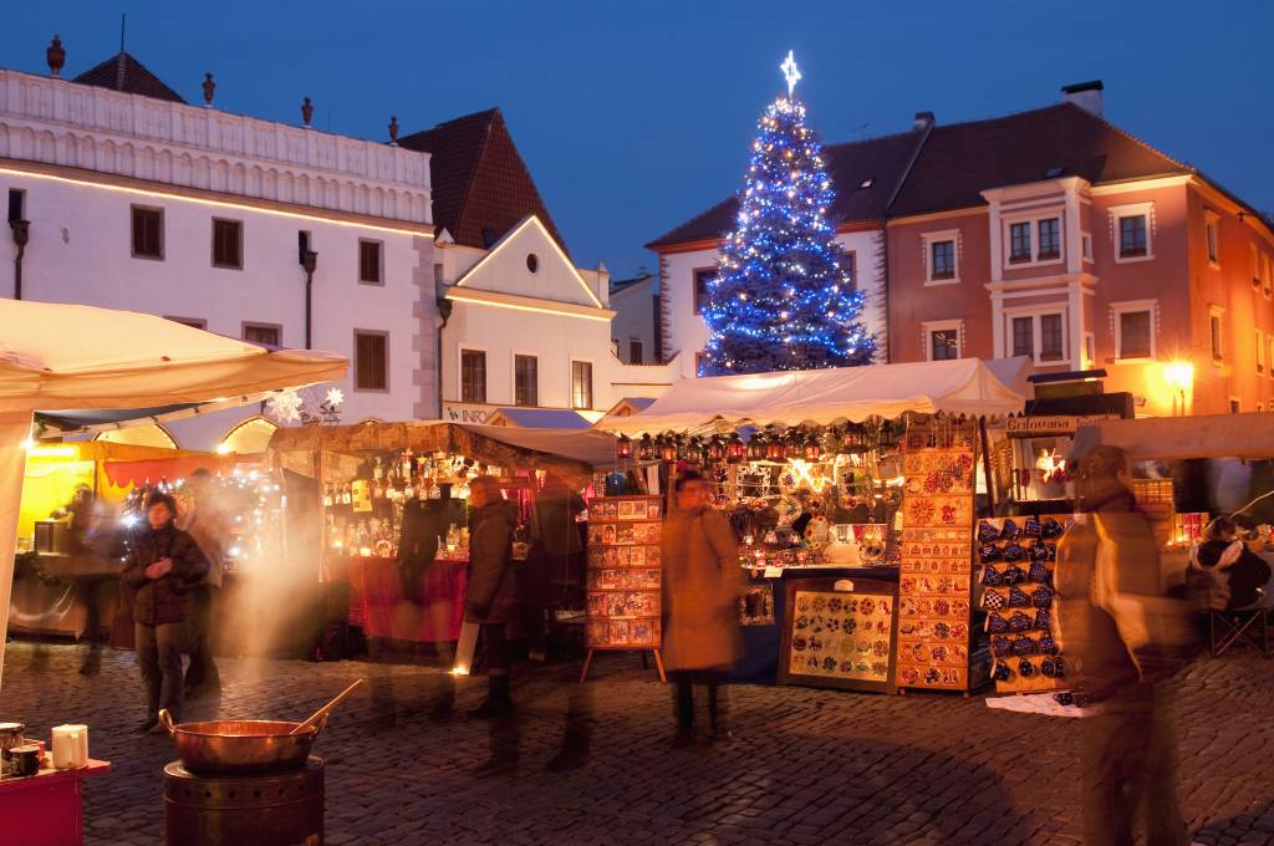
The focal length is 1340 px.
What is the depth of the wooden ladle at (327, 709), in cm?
501.6
